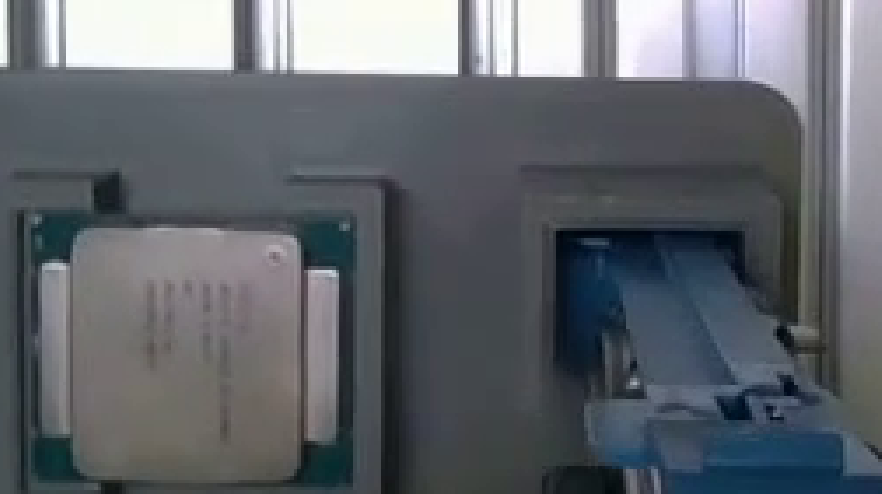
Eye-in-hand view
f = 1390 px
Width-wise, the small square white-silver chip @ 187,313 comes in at 38 mm.
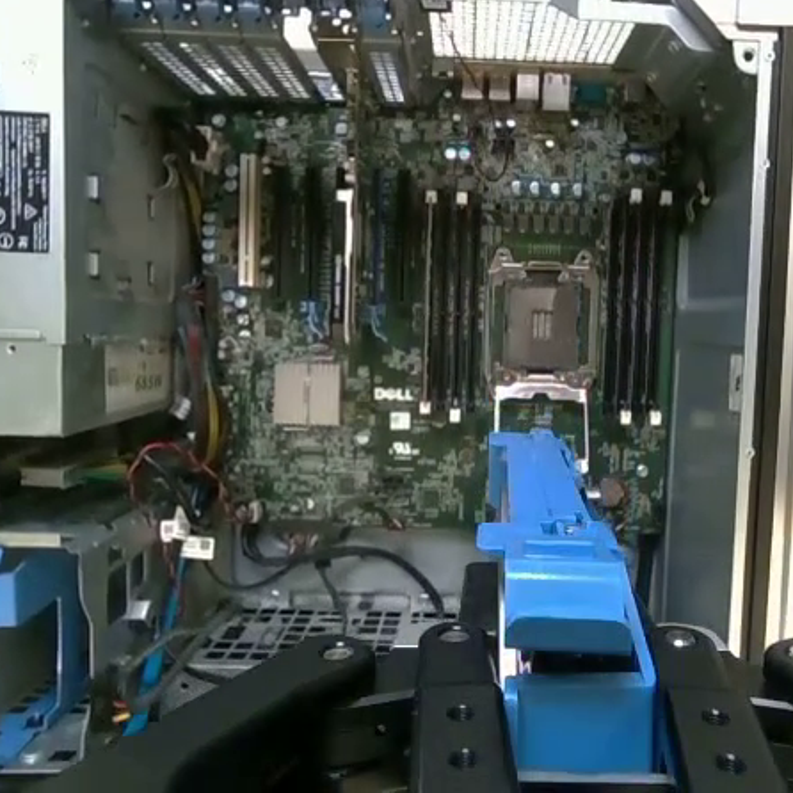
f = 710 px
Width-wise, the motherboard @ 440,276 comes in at 310 mm.
